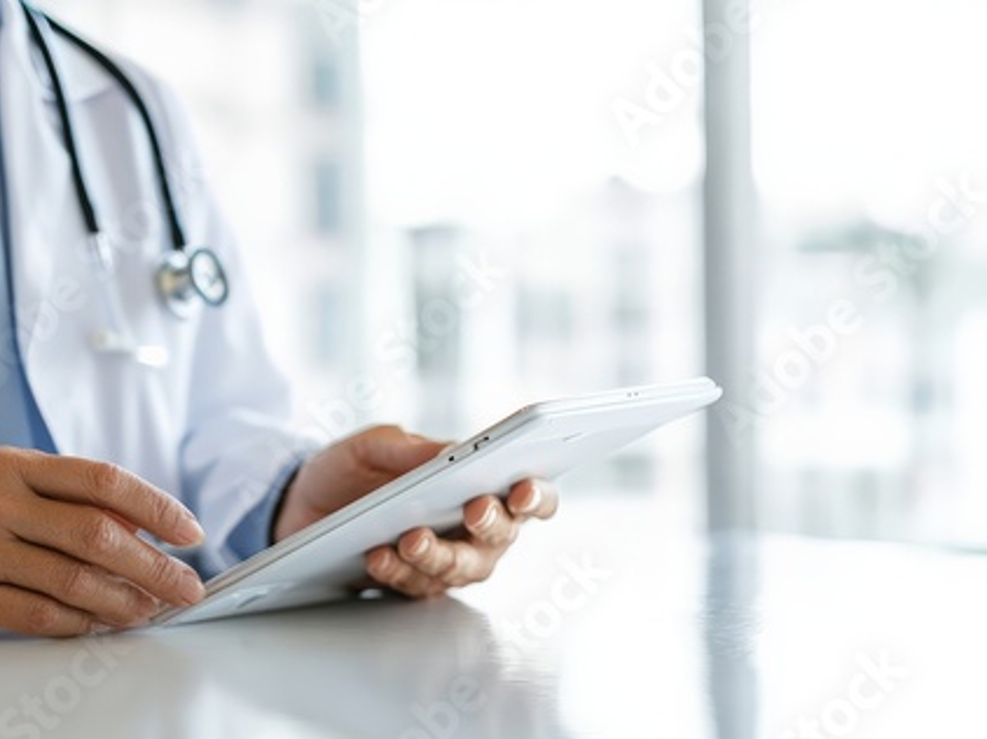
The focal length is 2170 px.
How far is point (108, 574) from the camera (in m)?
0.983
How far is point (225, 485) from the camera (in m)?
1.271
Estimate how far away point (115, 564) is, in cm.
96.9
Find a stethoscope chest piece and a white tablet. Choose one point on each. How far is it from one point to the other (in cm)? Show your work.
Stethoscope chest piece: at (192, 281), depth ≈ 131.8 cm
White tablet: at (443, 494), depth ≈ 103.2 cm
Difference across the image ≈ 18.7 cm
Depth difference = 131.8 − 103.2 = 28.6 cm
Distance = √(difference across the image² + depth difference²) = √(18.7² + 28.6²) = 34.2 cm
